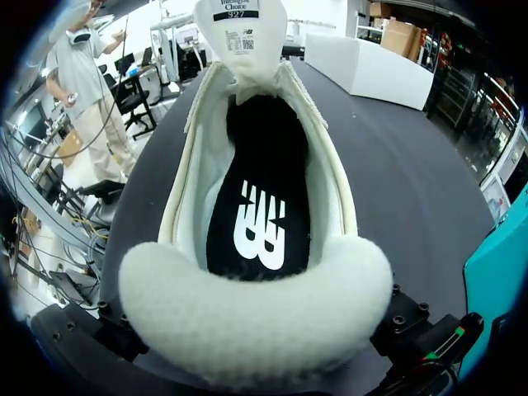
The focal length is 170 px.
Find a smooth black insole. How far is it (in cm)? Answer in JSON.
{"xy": [259, 227], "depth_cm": 10.0}
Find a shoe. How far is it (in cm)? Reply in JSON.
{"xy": [248, 200], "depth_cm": 11.1}
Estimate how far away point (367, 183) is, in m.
0.167
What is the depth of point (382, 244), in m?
0.126
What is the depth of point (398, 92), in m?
0.301
